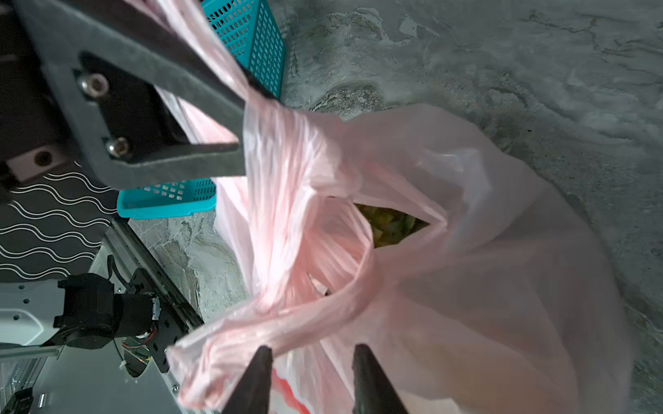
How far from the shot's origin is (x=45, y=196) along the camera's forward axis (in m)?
0.523

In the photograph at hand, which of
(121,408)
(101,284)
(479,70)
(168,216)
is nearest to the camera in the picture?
(479,70)

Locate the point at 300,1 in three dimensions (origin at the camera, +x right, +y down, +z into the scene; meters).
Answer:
(-0.058, -0.352, 0.498)

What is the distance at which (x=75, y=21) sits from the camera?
7.1 cm

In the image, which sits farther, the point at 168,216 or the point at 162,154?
the point at 168,216

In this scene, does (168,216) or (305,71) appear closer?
(168,216)

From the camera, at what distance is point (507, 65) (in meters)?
0.303

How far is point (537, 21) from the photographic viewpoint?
301 mm

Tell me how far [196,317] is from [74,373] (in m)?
0.374

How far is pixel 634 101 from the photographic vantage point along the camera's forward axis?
248 mm

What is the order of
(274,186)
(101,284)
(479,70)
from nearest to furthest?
(274,186), (479,70), (101,284)

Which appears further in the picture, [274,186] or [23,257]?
[23,257]

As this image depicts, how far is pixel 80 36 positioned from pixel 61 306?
411 mm

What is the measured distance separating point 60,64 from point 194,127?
4.1cm

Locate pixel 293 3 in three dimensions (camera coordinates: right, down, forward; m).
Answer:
(-0.073, -0.354, 0.506)

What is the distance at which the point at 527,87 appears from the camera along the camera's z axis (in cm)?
28.9

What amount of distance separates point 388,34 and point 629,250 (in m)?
0.337

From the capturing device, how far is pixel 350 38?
417 mm

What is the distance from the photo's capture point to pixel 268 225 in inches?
3.57

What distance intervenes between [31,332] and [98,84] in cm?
39.6

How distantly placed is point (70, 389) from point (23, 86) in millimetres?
732

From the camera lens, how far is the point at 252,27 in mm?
363

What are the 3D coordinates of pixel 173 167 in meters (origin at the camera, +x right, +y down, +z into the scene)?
(-0.059, -0.014, 0.099)
